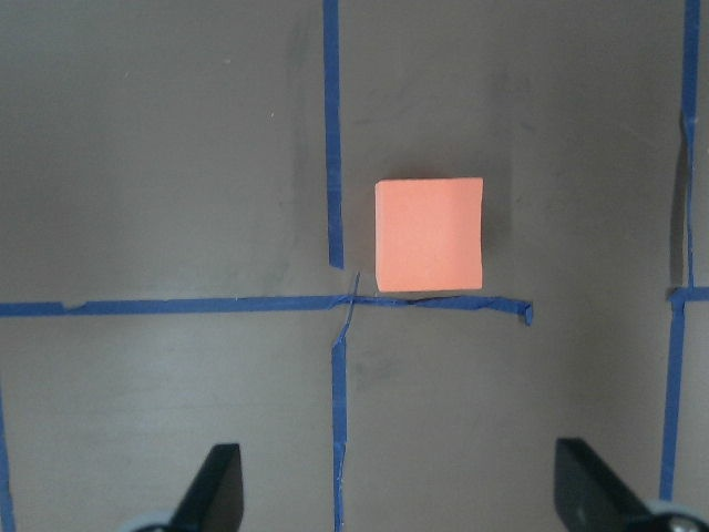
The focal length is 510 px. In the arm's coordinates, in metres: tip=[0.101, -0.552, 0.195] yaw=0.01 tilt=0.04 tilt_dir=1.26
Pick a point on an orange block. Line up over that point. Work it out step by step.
Orange block: at (429, 246)
Where the gripper would land: (373, 332)
Gap right in the picture ~ 0.031 m
Gap up in the picture ~ 0.061 m
Picture right, in the arm's axes = (cos(yaw), sin(yaw)) = (cos(0.01), sin(0.01)) = (1.000, 0.010)
Picture up, in the arm's axes = (-sin(yaw), cos(yaw)) = (-0.010, 1.000)
Move = gap right * picture right + gap up * picture up = 0.031 * (1.000, 0.010) + 0.061 * (-0.010, 1.000) = (0.030, 0.061) m
Goal = tip + move = (0.101, -0.552) + (0.030, 0.061) = (0.131, -0.491) m
Distance to move = sqrt(0.030**2 + 0.061**2) = 0.068 m
Lined up to begin with (within 0.02 m)? 0.068 >= 0.02, so no
